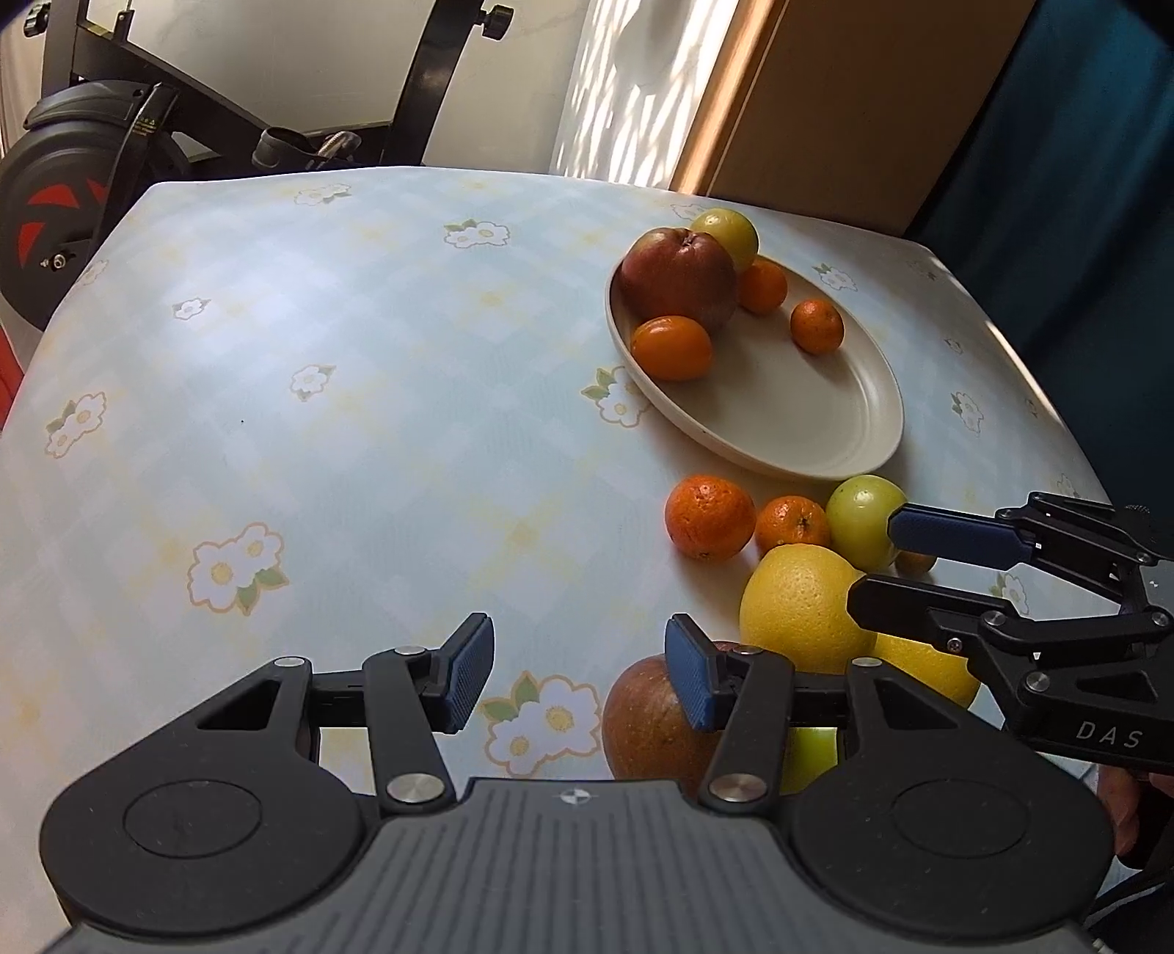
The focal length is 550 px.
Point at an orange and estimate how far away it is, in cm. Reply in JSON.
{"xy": [706, 511], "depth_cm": 21.6}
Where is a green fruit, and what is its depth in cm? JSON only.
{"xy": [727, 227], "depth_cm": 30.2}
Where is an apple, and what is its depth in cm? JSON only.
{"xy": [674, 269], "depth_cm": 27.2}
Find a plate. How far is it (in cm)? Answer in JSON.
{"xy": [780, 412], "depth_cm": 29.8}
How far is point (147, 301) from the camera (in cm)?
25.1
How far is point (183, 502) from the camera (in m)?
0.197
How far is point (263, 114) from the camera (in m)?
0.697
